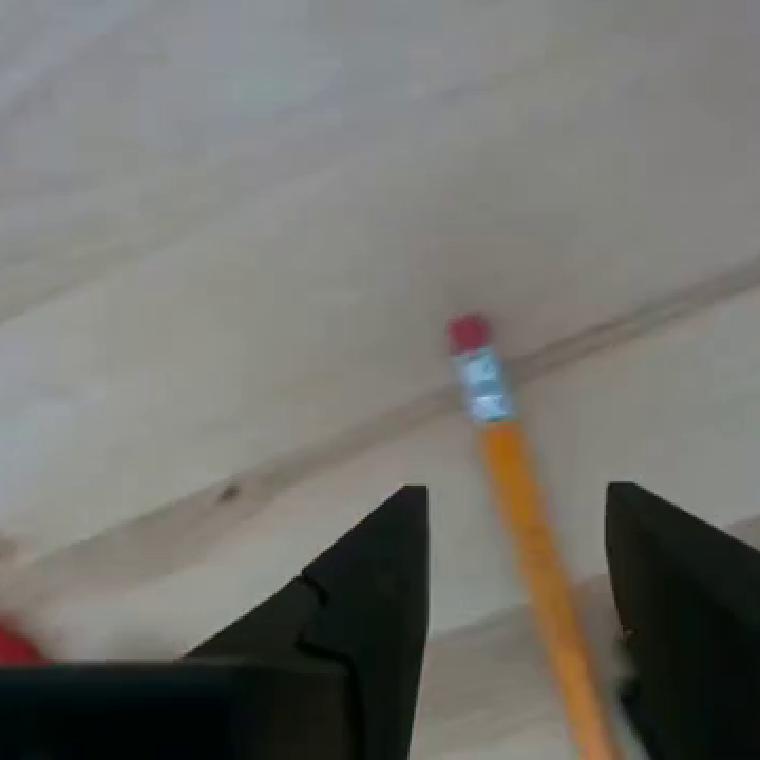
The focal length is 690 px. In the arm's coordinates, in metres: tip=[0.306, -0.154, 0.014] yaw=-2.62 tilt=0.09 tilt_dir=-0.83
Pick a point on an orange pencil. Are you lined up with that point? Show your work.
Orange pencil: at (469, 330)
Where the gripper would land: (503, 452)
Offset right in the image ≈ -0.007 m
Offset up in the image ≈ 0.025 m
Image right, in the arm's axes = (cos(yaw), sin(yaw)) = (cos(-2.62), sin(-2.62)) = (-0.867, -0.498)
Image up, in the arm's axes = (-sin(yaw), cos(yaw)) = (0.498, -0.867)
Move = offset right * image right + offset up * image up = -0.007 * (-0.867, -0.498) + 0.025 * (0.498, -0.867) = (0.019, -0.018) m
Goal = tip + move = (0.306, -0.154) + (0.019, -0.018) = (0.325, -0.172) m
Length of the move = sqrt(0.019^2 + (-0.018)^2) = 0.026 m
Lined up (within 0.02 m)? 0.026 >= 0.02, so no
